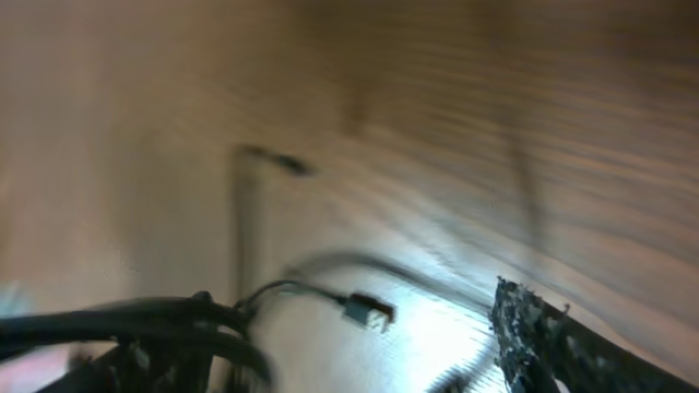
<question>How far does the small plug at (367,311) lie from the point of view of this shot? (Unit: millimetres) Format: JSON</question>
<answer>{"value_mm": 248}</answer>
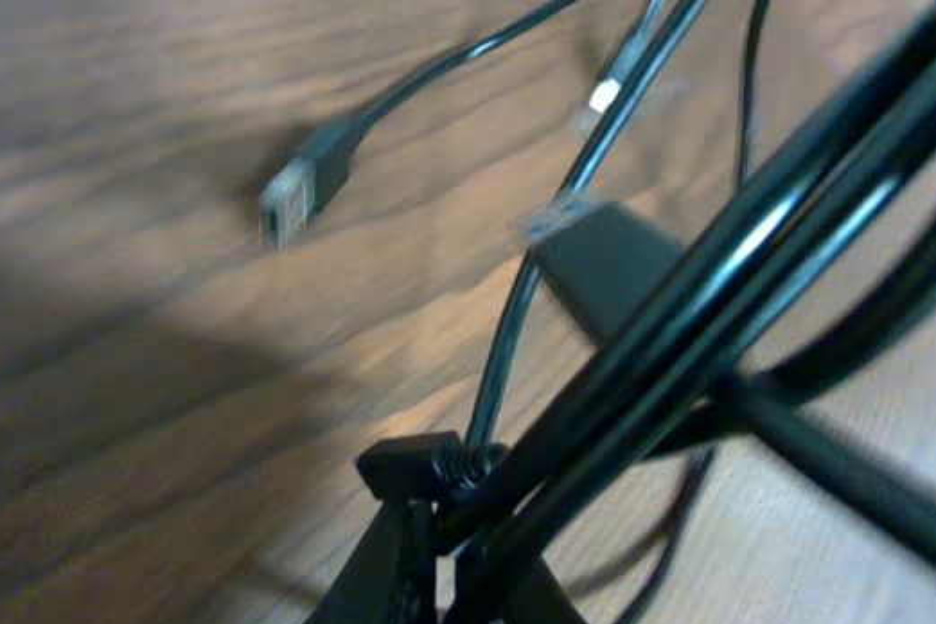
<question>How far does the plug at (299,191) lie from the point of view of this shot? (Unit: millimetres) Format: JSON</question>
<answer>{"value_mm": 139}</answer>
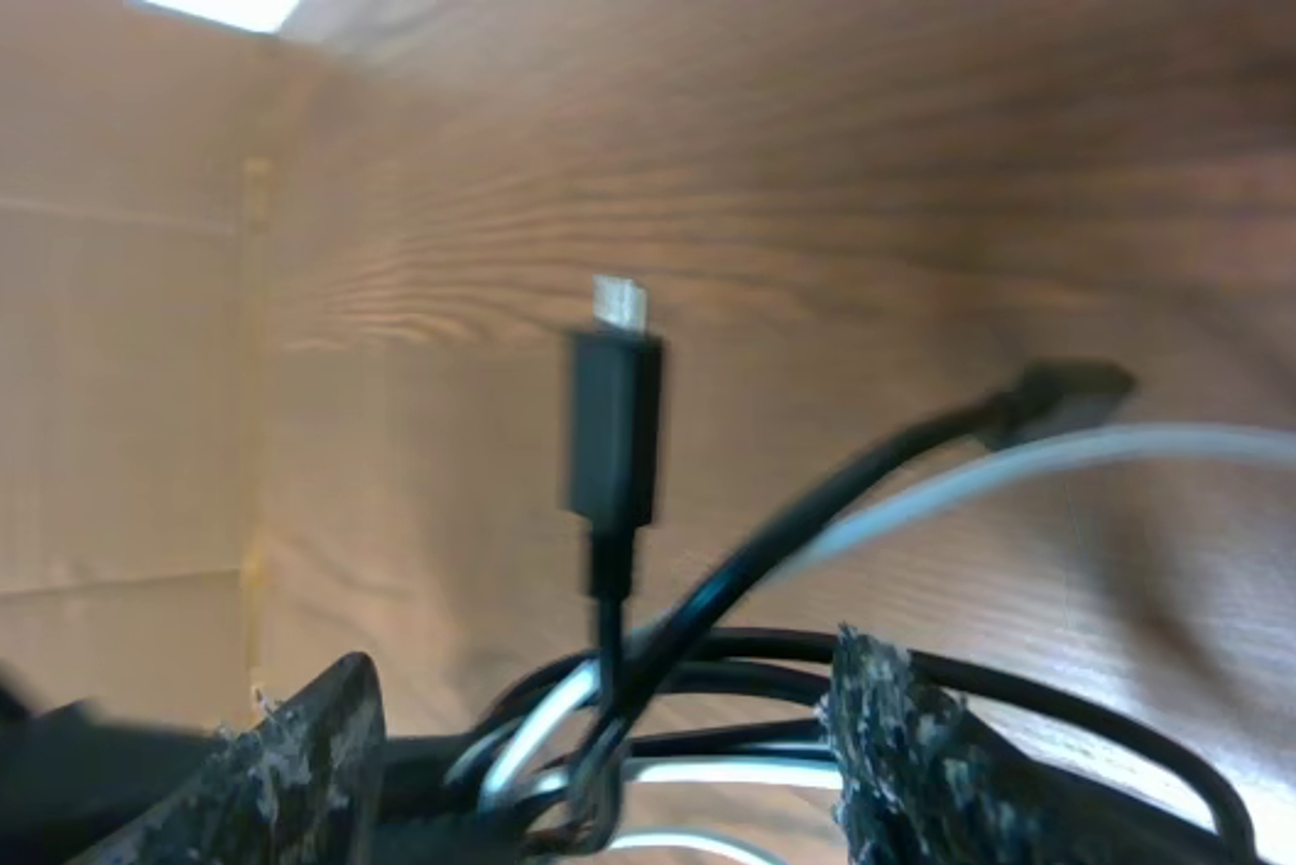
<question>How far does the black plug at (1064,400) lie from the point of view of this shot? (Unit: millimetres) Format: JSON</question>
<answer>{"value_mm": 219}</answer>
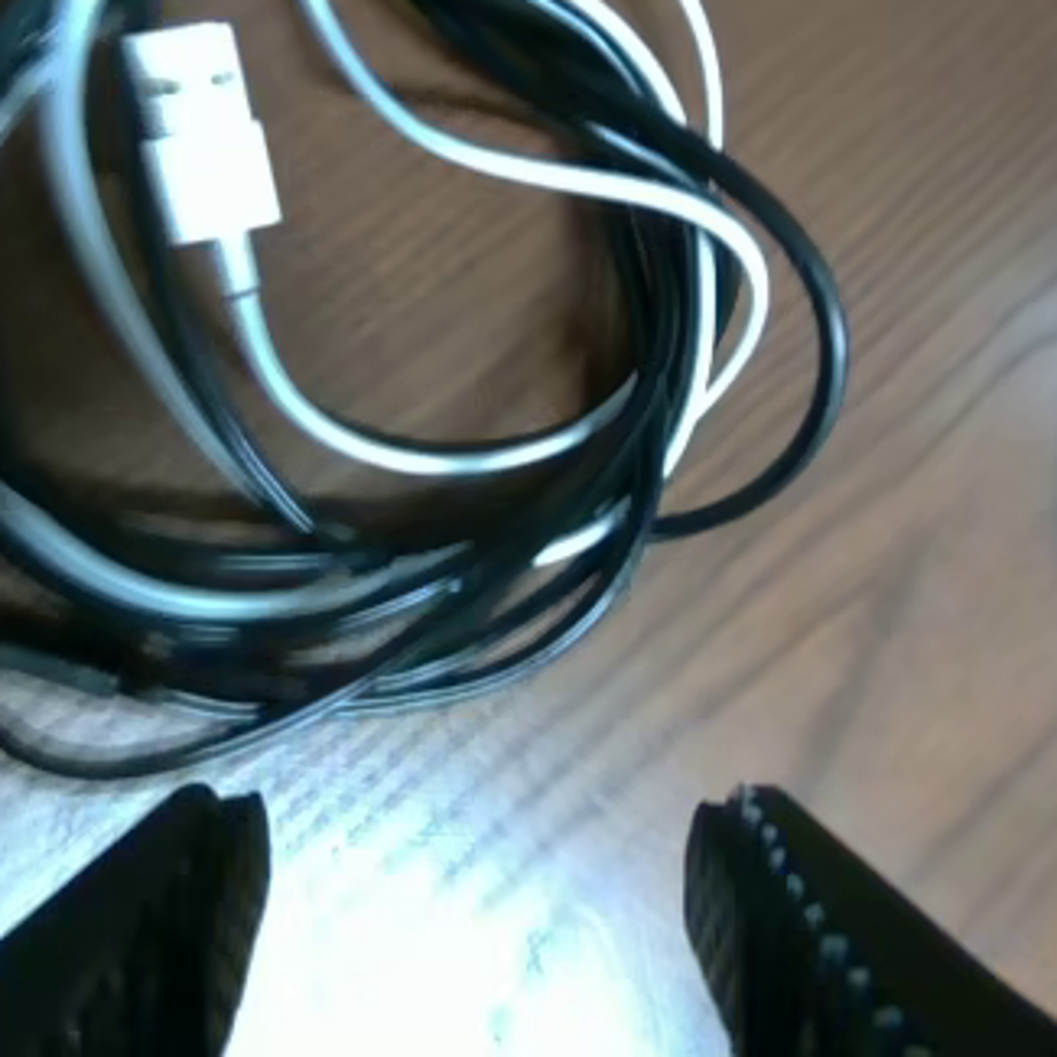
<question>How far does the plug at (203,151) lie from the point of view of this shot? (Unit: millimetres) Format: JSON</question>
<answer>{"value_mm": 150}</answer>
